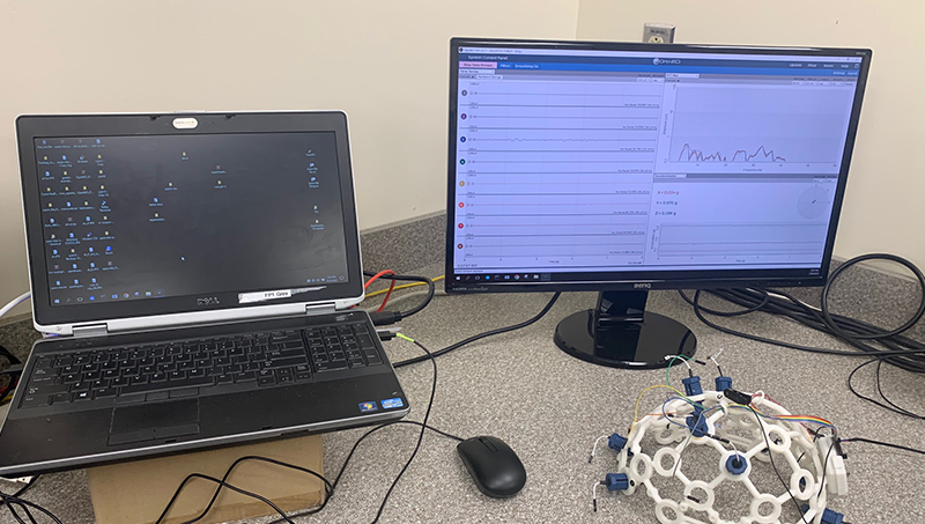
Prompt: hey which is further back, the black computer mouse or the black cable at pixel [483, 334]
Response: The black cable, I'd say.

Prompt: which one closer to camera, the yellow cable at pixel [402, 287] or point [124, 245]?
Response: Point [124, 245] is closer.

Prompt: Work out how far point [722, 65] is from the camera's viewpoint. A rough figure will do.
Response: About 930 mm.

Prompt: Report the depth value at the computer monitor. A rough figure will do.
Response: 967 mm or so.

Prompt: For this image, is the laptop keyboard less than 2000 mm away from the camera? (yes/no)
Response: Yes.

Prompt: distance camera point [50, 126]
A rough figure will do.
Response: Roughly 825 mm.

